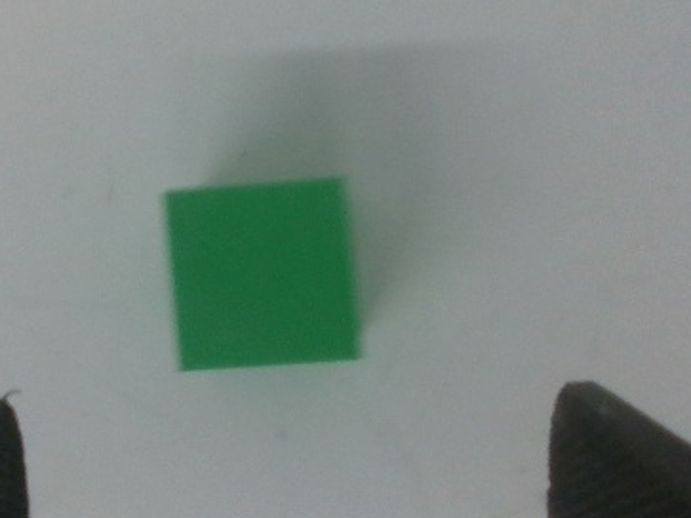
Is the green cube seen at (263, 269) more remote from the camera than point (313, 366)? No
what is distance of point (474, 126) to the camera 27.3 centimeters
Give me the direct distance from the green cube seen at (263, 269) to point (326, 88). 7.8 centimeters
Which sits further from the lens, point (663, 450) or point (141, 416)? Point (141, 416)
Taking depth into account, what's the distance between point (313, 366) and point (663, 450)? 18.3 centimeters
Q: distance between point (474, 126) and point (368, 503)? 12.3 centimeters
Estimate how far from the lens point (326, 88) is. 27.3 centimeters
